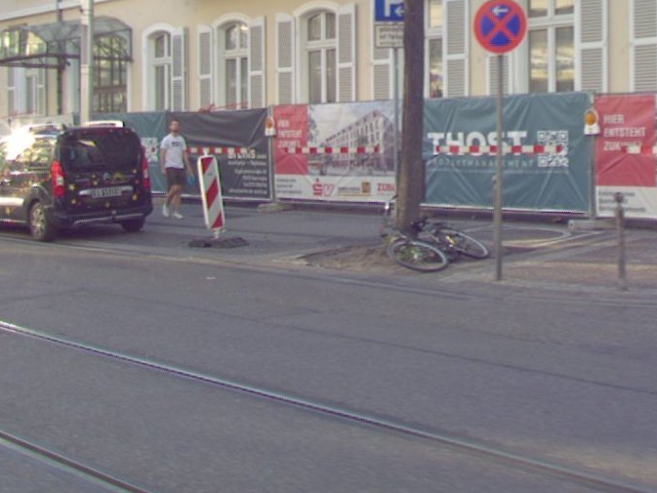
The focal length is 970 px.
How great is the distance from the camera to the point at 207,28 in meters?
21.2

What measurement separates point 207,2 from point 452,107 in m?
7.87

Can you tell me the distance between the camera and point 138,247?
14598 mm

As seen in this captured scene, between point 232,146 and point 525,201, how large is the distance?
6.94m

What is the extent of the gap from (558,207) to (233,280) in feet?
19.7

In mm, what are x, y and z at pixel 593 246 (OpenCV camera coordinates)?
(3358, 5, 12261)

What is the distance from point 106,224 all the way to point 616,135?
800 centimetres

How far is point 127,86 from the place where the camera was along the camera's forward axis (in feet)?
77.8

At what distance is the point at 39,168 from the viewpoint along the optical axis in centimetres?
1564

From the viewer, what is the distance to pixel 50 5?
1021 inches

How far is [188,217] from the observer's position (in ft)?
61.5

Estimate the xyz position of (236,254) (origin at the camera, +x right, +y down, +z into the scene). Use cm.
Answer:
(-122, 9, 1328)

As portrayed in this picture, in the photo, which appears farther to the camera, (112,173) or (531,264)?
(112,173)

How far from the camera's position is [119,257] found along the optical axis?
521 inches

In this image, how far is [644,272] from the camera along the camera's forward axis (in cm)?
1004

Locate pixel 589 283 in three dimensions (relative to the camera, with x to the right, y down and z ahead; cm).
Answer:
(260, 36, 966)

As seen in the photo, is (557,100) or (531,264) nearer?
(531,264)

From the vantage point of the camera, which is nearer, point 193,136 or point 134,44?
point 193,136

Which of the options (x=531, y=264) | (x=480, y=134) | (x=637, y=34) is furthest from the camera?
(x=480, y=134)

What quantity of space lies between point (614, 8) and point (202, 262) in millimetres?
7104

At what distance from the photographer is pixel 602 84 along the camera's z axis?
47.2 ft

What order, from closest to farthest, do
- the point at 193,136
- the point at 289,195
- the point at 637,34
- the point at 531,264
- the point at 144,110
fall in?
1. the point at 531,264
2. the point at 637,34
3. the point at 289,195
4. the point at 193,136
5. the point at 144,110

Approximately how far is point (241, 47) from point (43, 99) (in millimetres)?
8032
